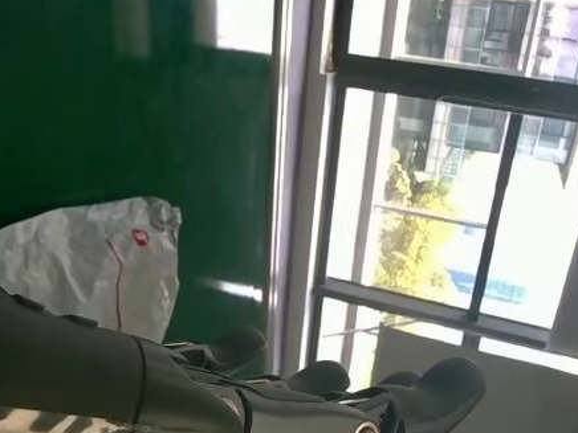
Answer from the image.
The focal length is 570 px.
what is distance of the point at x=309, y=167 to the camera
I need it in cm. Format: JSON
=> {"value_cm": 262.2}
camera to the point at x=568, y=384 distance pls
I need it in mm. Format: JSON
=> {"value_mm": 2457}
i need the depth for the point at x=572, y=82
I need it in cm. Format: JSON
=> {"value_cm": 223.3}
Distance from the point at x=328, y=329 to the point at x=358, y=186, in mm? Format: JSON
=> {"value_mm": 734}
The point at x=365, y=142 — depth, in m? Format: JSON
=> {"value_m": 2.671}
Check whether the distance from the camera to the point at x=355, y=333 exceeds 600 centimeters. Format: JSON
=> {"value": false}
